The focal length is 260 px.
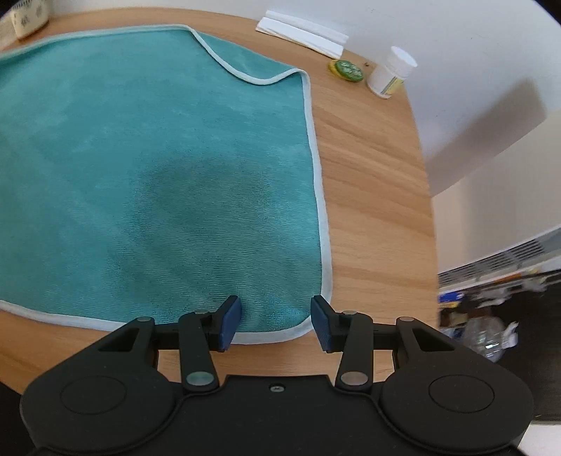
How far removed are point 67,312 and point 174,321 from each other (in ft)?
0.254

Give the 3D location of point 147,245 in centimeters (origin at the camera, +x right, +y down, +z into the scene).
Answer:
(-9.1, 0.1, 15.7)

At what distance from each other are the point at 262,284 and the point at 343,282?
6.5 centimetres

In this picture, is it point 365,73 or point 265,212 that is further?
point 365,73

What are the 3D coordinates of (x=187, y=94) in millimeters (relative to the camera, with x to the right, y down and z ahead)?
(-90, -138, 201)

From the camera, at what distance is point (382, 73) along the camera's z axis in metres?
0.272

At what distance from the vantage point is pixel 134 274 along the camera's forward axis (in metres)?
0.148

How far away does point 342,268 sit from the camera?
0.653ft

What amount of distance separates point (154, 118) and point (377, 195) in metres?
0.216

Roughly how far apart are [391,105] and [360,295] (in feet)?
0.897

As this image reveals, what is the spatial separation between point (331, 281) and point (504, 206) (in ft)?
1.172

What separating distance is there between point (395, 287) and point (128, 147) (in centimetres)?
25.2

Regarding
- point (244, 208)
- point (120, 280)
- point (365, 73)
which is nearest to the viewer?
point (120, 280)

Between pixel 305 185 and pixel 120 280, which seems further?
pixel 305 185

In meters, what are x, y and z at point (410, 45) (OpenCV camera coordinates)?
(0.183, -0.289, 0.264)

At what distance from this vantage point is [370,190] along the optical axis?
237 mm

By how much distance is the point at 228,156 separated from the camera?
0.195 metres

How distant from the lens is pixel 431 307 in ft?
0.715

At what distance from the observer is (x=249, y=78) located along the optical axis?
223 mm

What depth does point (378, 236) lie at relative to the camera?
222mm

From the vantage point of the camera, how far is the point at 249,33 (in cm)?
26.6

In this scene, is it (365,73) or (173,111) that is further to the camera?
(365,73)

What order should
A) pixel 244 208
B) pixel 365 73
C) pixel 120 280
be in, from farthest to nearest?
pixel 365 73, pixel 244 208, pixel 120 280
